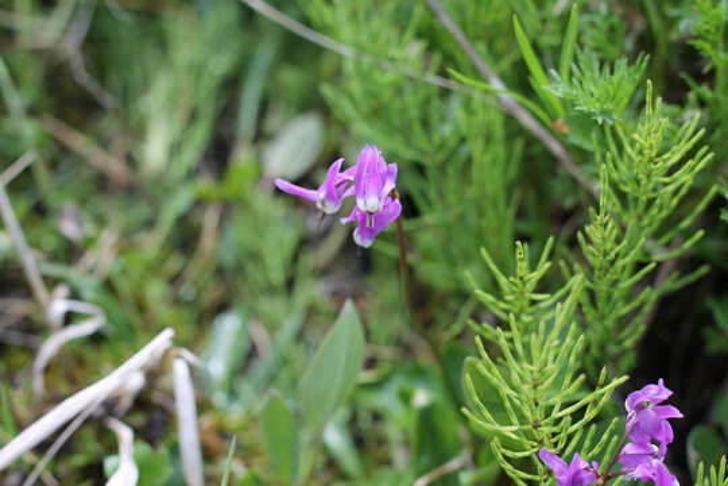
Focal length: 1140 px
End to end, the small purple flower near x=325, y=191 spans about 1.0 in.
To fit around the conifer-like sprig near x=638, y=228, the fingers should spread 1.5 in.
Measured across, the small purple flower near x=325, y=191 comes to 0.6 in.
Measured across, the green leaf near x=333, y=369 comes to 0.7 in.
Width-wise, the flower cluster near x=360, y=186 comes in at 1.7 in.
